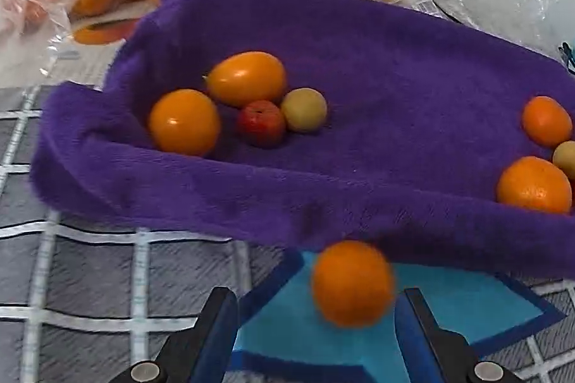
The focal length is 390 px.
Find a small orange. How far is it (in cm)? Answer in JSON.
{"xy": [352, 277], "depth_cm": 13.2}
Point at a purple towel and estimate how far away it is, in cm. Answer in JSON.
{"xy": [426, 97], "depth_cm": 25.4}
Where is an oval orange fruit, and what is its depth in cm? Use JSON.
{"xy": [531, 182], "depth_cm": 17.3}
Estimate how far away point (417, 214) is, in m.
0.148
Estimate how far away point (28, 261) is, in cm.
12.4
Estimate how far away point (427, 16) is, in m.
0.284
